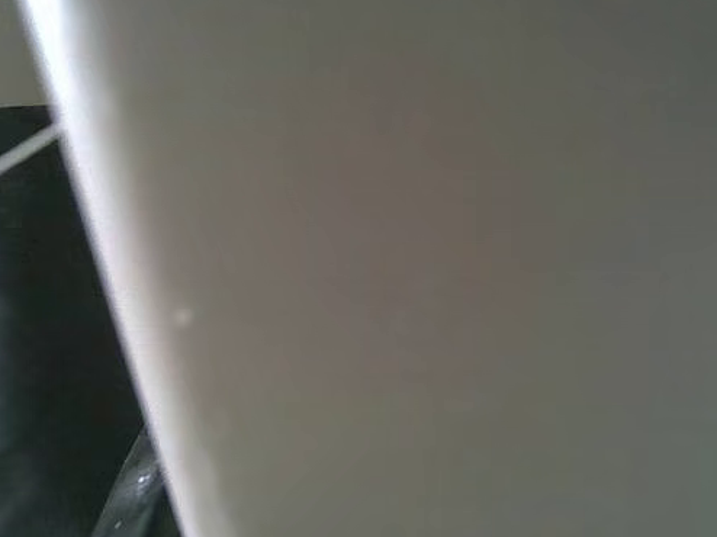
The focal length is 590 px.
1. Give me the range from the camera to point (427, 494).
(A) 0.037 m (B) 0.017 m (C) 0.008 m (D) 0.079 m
A
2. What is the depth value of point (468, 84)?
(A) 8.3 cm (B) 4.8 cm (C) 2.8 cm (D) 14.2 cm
C
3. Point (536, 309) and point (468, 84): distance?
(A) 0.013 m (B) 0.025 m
A
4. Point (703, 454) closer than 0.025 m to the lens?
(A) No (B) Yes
A
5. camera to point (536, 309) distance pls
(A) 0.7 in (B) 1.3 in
B
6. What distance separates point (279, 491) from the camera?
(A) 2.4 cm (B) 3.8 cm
B
